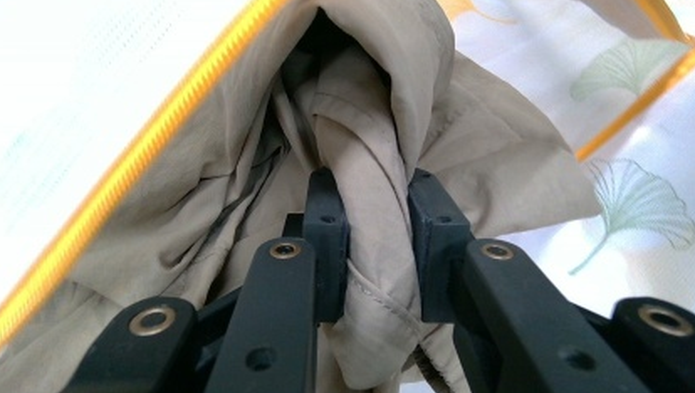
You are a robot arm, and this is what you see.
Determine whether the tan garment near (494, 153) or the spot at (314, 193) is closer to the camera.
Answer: spot at (314, 193)
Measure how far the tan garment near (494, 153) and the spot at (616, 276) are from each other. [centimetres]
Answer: 10
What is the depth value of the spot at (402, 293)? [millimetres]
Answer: 79
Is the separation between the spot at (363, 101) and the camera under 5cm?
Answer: No.
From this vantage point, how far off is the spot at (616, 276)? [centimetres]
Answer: 17
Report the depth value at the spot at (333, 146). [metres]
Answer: 0.09
